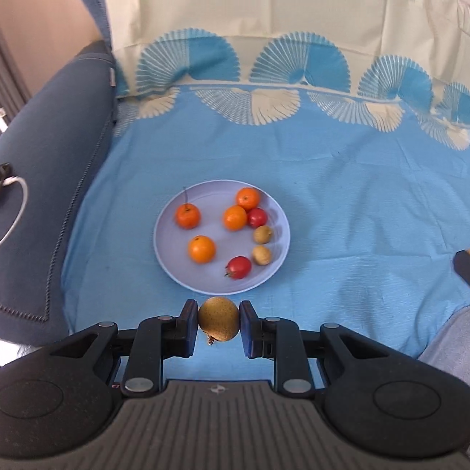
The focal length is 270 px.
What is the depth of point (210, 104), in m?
0.534
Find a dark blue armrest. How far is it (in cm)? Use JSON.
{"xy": [33, 187], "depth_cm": 31.1}
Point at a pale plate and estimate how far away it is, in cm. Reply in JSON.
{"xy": [170, 260], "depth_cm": 36.4}
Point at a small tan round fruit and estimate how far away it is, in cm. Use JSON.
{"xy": [218, 323], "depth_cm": 12.7}
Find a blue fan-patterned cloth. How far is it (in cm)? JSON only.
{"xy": [354, 203], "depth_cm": 41.3}
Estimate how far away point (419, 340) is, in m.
0.288
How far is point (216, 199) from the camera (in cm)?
42.1
